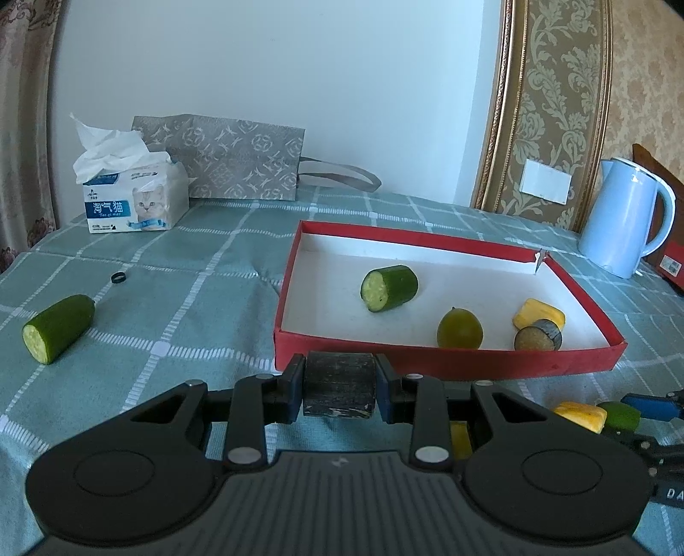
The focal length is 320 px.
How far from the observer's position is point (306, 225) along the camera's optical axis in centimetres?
34.0

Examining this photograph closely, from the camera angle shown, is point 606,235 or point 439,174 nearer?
point 606,235

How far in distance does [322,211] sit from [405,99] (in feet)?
1.452

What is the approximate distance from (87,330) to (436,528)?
263 mm

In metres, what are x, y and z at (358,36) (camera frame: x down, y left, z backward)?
(-0.595, -0.045, -0.594)

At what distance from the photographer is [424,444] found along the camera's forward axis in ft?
0.210

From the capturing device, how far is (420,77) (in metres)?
0.650

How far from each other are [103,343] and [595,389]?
0.403 metres

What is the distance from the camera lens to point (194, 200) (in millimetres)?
467

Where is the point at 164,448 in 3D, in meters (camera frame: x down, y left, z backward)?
(0.036, 0.039, -0.056)

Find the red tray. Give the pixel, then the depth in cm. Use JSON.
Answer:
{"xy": [449, 362], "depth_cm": 19.2}

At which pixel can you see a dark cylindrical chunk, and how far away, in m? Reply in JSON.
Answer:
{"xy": [340, 381], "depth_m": 0.131}

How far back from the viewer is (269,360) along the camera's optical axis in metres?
0.205

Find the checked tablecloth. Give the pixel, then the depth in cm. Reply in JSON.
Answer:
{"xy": [180, 308], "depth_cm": 23.7}

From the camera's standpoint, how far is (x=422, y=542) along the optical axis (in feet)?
0.120

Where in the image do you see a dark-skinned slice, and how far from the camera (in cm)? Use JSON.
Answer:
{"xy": [538, 336], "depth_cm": 21.2}

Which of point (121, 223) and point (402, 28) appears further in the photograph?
point (402, 28)

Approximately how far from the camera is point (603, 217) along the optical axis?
18.67 inches

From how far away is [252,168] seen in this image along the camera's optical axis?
462 millimetres

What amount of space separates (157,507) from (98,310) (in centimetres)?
24.7

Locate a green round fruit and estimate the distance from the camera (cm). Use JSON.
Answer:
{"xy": [460, 328], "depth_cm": 21.2}

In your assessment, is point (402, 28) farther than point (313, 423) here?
Yes
